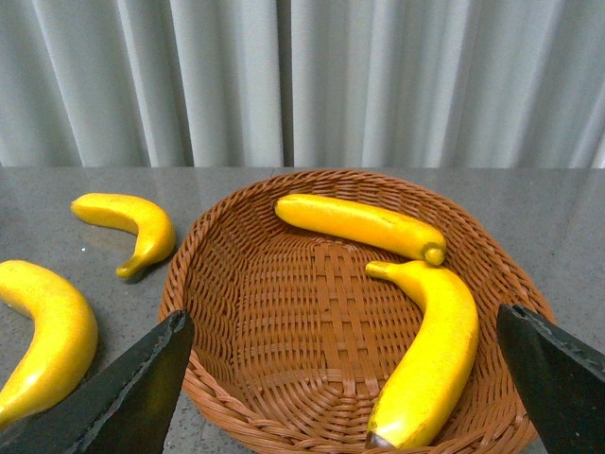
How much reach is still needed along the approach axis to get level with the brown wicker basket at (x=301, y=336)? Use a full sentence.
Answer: Along where the gripper points, the separation between its tips and the brown wicker basket at (x=301, y=336) is 13.9 centimeters.
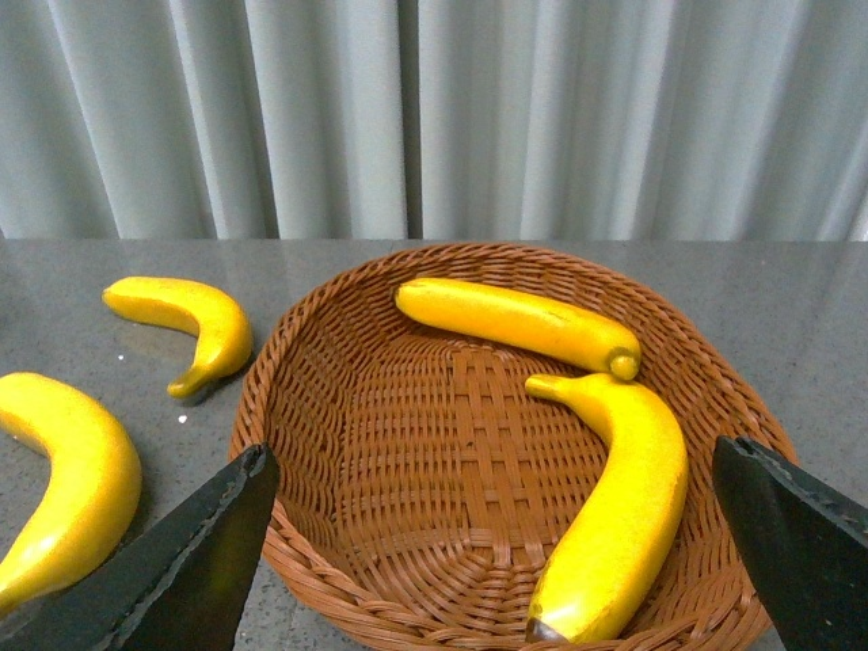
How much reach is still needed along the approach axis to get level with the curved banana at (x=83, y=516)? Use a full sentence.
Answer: Along where the gripper points, the separation between its tips and the curved banana at (x=83, y=516) is 9.5 centimeters.
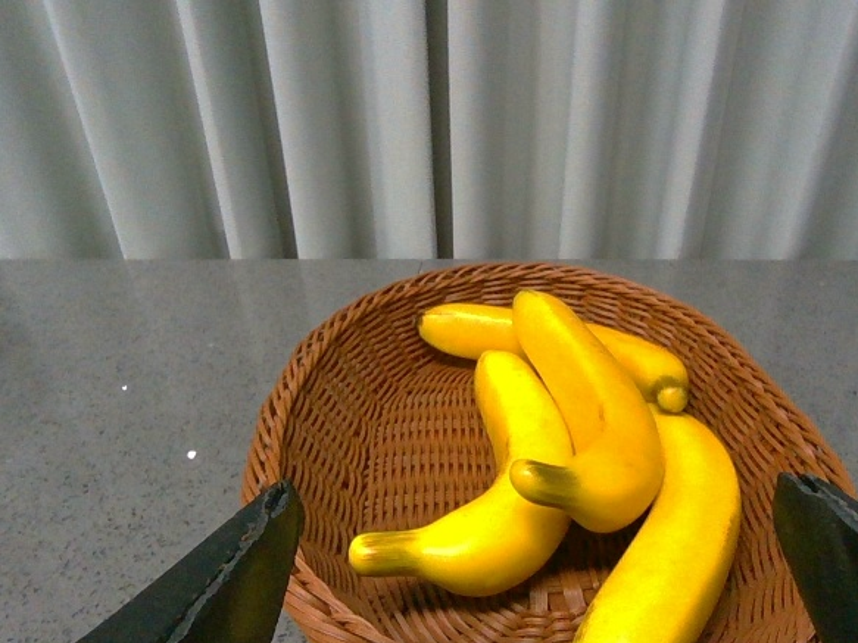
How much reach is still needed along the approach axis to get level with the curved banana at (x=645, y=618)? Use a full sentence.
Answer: Along where the gripper points, the separation between its tips and the curved banana at (x=645, y=618) is 5.9 centimeters.
